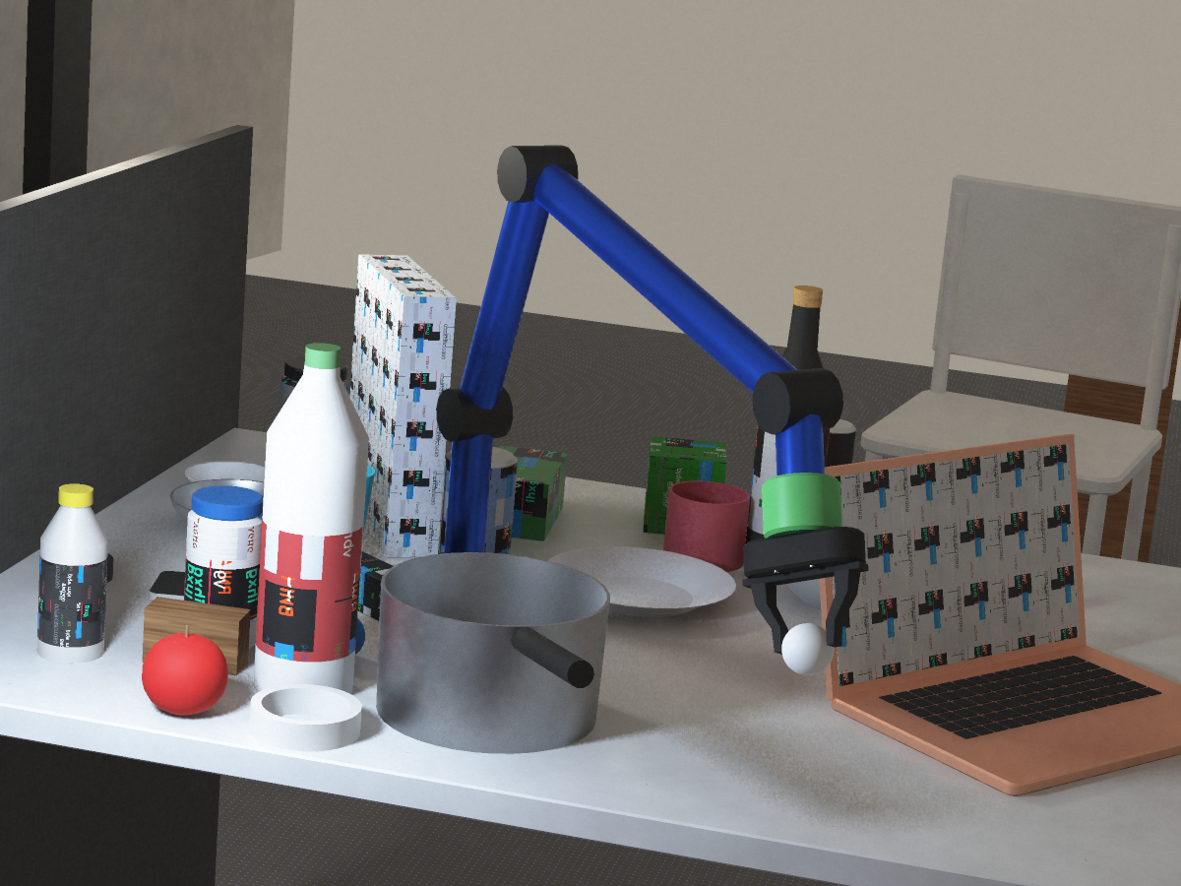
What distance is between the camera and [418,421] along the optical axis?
8.769 feet

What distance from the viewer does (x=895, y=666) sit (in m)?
2.425

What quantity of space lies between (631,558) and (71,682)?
664mm

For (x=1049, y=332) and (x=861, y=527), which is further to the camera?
(x=1049, y=332)

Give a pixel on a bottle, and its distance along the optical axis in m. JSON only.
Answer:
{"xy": [73, 581], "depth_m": 2.313}

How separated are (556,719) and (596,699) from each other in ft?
0.218

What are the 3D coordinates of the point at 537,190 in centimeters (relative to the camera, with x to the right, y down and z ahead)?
(-4.8, -23.2, 240.6)

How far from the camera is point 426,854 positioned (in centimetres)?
369.1

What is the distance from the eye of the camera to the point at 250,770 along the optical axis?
218.4 centimetres

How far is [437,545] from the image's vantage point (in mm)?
2716

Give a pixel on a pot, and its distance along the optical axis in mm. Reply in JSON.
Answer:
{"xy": [490, 664], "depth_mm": 2188}

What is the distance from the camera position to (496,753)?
7.255 feet

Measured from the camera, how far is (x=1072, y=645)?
2.573 m

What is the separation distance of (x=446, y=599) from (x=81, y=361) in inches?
21.39

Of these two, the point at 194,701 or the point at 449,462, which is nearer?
the point at 194,701

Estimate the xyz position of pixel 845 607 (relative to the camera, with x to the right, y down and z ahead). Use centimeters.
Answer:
(20.9, 13.5, 213.5)

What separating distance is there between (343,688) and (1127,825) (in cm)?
68.3

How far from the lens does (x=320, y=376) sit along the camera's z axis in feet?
7.331
